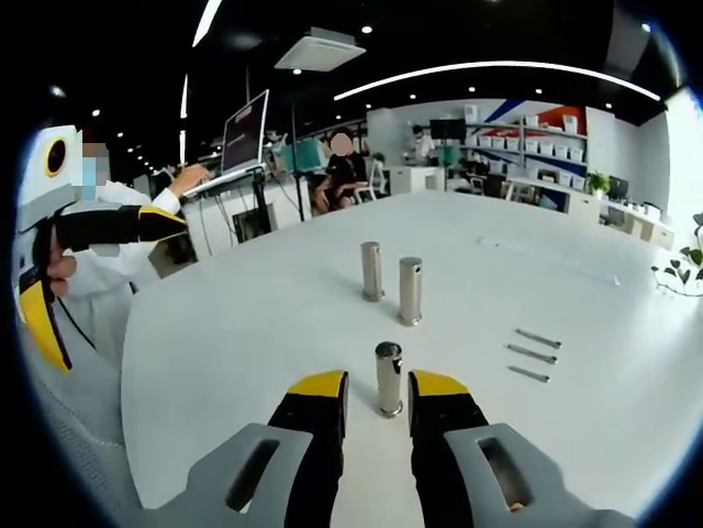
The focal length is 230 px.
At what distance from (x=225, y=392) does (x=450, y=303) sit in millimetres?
240

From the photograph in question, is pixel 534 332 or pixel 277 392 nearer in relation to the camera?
pixel 277 392

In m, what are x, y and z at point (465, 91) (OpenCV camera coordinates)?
(2.291, -4.077, 3.867)

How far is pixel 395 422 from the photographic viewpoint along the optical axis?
129 mm

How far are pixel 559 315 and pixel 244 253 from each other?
1.756ft

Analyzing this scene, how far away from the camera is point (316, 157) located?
166.3cm

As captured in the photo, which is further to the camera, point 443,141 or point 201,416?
point 443,141

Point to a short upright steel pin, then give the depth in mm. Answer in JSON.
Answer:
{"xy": [388, 377], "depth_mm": 114}

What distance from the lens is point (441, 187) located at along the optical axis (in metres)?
3.61

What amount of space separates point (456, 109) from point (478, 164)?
1596 mm

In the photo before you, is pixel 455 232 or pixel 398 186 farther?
pixel 398 186

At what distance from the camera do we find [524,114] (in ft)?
10.93

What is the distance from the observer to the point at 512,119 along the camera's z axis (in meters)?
3.57

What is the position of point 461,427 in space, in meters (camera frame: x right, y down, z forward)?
(0.030, 0.050, 0.056)

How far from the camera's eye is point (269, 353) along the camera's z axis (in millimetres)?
192

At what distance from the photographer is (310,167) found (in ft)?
5.57

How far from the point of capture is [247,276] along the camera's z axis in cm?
33.9

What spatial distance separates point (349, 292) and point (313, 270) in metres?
0.09
